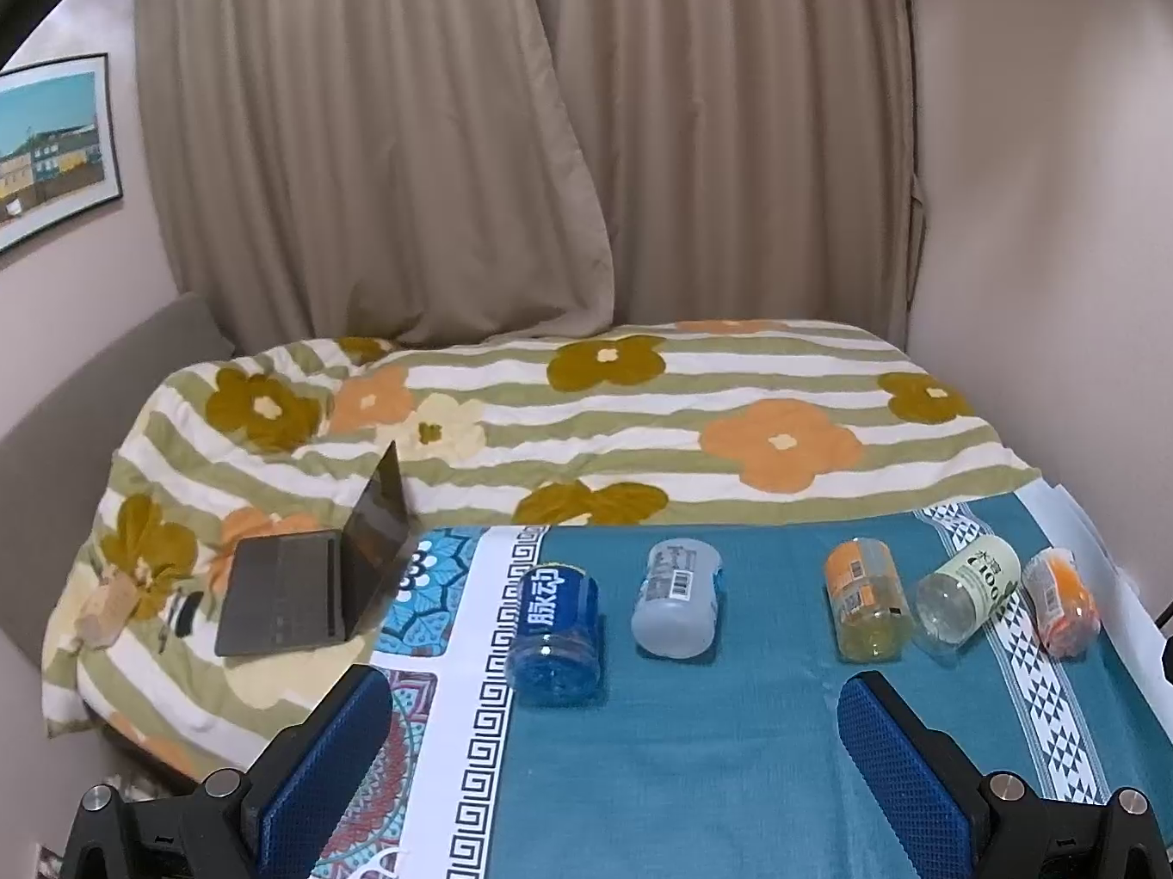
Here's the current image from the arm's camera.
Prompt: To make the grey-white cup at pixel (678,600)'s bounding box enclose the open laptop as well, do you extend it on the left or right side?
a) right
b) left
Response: b)

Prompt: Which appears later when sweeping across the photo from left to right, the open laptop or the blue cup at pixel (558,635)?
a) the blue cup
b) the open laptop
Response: a)

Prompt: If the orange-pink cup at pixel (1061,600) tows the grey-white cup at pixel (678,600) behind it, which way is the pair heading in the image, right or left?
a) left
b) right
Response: b)

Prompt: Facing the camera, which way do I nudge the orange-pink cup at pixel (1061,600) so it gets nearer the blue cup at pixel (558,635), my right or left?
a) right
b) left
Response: a)

